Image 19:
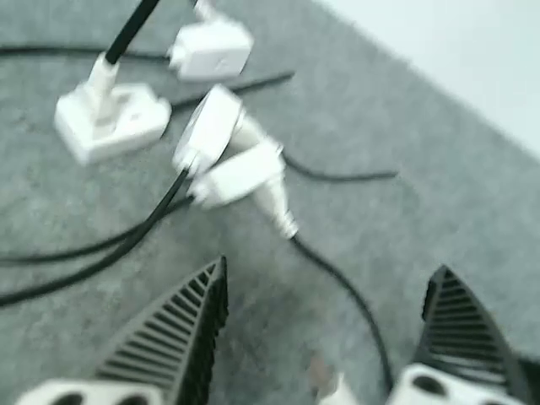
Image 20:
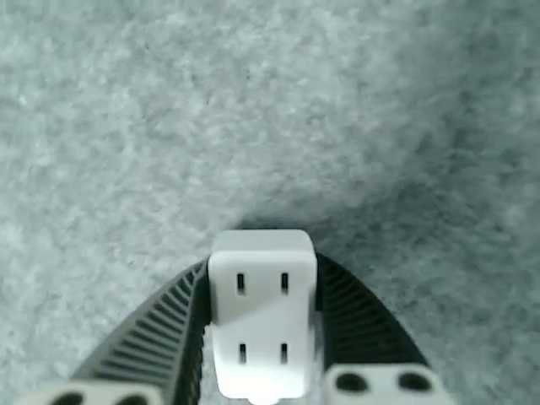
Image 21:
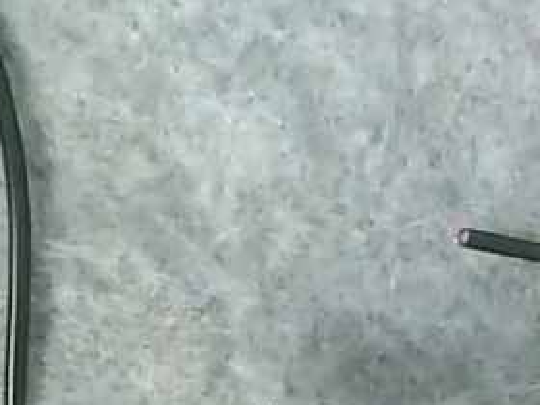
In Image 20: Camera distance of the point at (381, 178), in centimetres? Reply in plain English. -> Somewhere near 11.9 cm.
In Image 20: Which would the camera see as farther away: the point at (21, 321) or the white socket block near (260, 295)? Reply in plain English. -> Farther: the point at (21, 321)
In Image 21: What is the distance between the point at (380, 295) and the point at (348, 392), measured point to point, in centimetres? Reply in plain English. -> That's roughly 1.8 cm.
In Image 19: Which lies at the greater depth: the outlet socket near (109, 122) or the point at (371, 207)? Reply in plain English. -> I think the point at (371, 207).
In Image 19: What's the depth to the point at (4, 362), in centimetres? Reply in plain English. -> Approximately 14.7 cm.
